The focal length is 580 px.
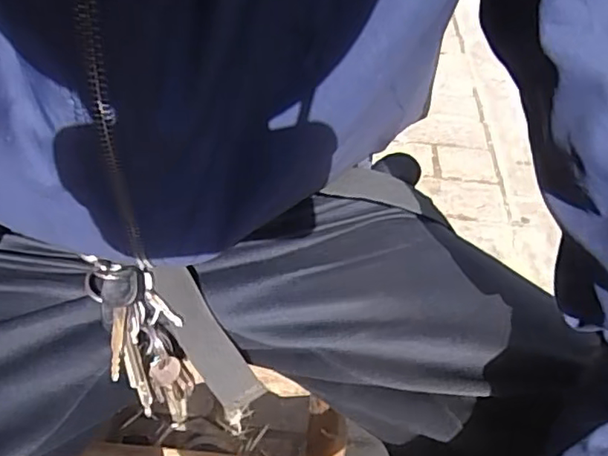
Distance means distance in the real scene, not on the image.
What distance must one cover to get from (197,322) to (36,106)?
0.238 m

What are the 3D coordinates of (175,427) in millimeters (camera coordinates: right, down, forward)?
(-178, 275, 791)

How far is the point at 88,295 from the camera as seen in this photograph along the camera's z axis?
15.54 inches

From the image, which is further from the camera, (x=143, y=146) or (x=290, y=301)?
(x=290, y=301)

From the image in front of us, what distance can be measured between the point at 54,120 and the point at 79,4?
0.043 metres

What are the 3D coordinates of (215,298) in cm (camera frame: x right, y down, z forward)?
(-6.2, 4.9, 40.2)

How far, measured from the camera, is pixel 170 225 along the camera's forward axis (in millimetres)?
252

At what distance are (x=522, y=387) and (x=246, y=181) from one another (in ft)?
0.590

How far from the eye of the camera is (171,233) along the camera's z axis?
0.259 meters

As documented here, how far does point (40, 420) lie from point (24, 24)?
0.839ft

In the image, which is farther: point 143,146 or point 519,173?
point 519,173

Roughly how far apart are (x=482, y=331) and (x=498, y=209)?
96.0 cm

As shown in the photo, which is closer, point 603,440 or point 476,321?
point 603,440

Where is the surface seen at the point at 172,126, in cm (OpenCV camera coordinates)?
(-4.5, -3.5, 19.6)

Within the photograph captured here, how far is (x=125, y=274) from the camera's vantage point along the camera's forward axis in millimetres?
394

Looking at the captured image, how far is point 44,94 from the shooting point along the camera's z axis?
0.623ft

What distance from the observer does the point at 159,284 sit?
15.80 inches

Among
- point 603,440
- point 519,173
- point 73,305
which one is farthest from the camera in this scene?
point 519,173

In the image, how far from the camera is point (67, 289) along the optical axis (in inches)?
15.80

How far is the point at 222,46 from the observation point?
7.25 inches

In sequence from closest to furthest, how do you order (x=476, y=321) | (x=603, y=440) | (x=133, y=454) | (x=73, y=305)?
(x=603, y=440), (x=476, y=321), (x=73, y=305), (x=133, y=454)

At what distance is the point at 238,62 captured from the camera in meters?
0.190

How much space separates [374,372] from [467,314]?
6.6 cm
